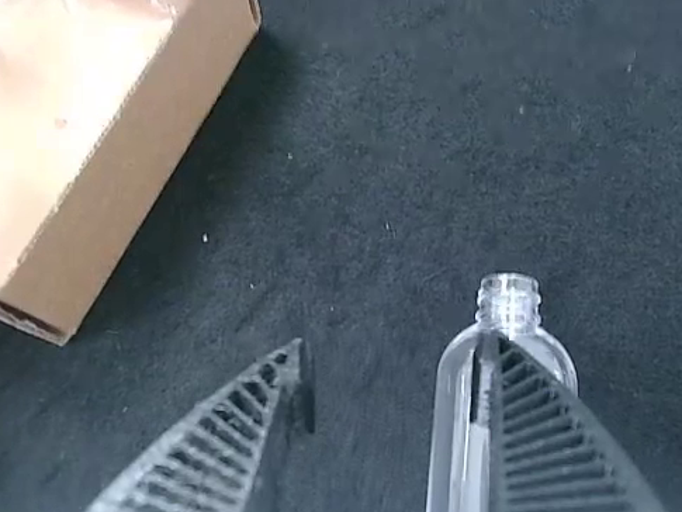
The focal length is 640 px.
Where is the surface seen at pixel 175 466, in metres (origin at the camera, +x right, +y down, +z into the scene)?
(-0.025, 0.032, 0.096)

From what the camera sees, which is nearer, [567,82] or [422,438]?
[422,438]

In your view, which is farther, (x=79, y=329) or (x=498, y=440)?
(x=79, y=329)

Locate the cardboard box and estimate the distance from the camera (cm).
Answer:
(123, 158), 21.6 cm

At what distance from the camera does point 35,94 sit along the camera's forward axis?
269 mm

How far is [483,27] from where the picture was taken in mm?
267

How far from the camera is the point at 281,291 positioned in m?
0.232

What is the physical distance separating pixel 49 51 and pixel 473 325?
20.9cm

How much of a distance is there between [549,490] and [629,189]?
0.174 metres

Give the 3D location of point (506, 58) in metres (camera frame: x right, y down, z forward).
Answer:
(0.068, -0.080, 0.260)

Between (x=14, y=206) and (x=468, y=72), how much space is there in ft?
0.609

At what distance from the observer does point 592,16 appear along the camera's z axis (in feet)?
0.867

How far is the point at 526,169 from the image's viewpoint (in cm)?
24.1

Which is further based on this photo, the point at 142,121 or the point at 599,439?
the point at 142,121

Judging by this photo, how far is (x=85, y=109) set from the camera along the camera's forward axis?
10.42 inches

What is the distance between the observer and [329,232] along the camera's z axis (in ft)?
0.784

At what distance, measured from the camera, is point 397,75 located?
26.2 centimetres

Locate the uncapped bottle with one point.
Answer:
(457, 469)

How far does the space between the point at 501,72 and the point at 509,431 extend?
191 millimetres
